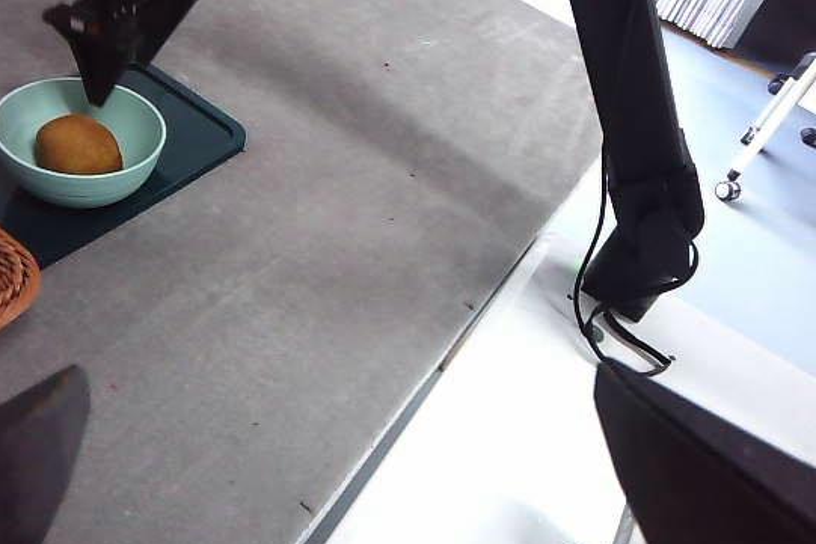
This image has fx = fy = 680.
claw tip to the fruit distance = 44.3 centimeters
